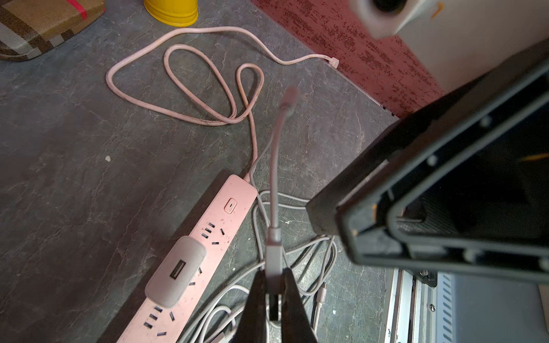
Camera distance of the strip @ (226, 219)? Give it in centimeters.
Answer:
roughly 23.2 cm
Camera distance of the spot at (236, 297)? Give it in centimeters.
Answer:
roughly 23.0 cm
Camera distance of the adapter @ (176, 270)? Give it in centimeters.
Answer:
roughly 14.9 cm
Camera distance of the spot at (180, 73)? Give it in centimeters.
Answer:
roughly 32.1 cm
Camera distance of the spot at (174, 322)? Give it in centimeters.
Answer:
roughly 18.2 cm
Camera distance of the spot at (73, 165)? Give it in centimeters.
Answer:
roughly 22.4 cm
